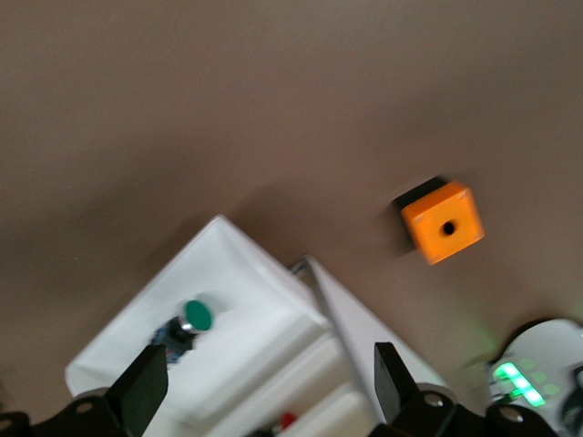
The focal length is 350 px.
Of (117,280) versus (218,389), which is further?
(218,389)

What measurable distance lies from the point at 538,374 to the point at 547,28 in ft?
1.675

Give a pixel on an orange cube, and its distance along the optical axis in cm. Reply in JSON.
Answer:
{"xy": [444, 221], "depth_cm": 42.7}

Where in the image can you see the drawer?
(256,283)

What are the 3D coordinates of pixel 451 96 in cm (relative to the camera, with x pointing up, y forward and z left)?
(15.1, 43.0, -19.4)

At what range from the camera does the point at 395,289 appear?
0.535 meters

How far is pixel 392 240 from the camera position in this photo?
498mm

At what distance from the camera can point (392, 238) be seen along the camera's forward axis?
1.630 ft

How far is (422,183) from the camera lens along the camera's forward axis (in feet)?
1.543

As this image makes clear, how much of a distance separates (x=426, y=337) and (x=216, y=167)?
0.440 m

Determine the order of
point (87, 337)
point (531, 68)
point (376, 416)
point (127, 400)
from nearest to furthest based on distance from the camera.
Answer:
1. point (127, 400)
2. point (376, 416)
3. point (531, 68)
4. point (87, 337)

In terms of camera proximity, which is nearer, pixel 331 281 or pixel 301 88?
pixel 301 88

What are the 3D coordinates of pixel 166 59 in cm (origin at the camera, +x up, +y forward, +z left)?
(16.9, 36.9, 13.4)

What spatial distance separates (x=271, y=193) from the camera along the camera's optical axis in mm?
446

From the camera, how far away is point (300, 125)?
41.7cm

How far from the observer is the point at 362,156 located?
44.3 centimetres

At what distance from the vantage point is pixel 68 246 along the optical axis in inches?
17.02

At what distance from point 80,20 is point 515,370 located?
79.3cm

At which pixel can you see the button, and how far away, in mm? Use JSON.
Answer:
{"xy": [187, 322], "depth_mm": 404}

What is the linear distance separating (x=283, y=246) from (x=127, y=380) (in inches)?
14.20
